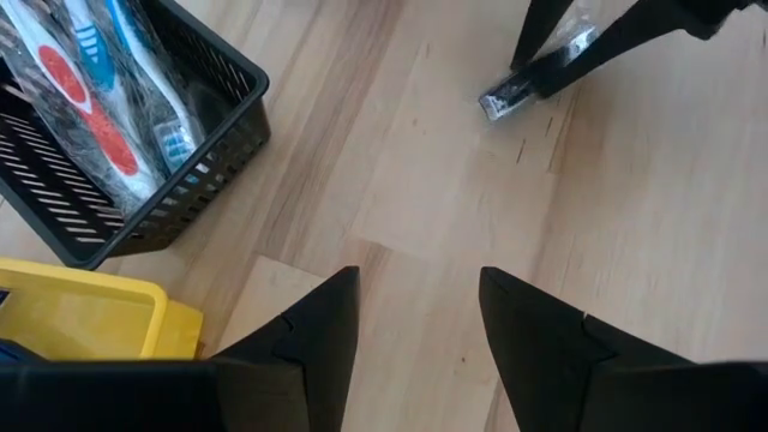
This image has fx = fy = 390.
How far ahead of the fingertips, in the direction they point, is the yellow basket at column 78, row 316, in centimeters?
About 7.5 cm.
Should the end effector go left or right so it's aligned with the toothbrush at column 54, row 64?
Left.
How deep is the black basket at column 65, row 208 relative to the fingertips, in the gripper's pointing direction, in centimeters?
About 7.3 cm.
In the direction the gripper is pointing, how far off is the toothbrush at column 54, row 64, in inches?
About 3.8 in.
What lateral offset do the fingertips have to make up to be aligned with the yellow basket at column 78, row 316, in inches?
Left by 6.8 in.
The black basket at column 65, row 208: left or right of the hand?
Left.
